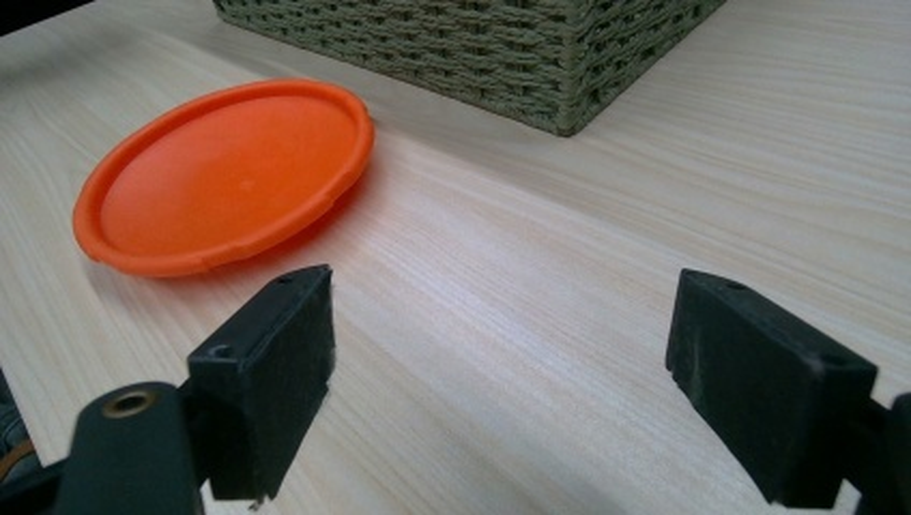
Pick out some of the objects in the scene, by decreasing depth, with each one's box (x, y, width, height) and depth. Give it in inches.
orange plastic lid: [73, 79, 301, 198], 9.9 in
green woven basket: [215, 0, 509, 135], 8.6 in

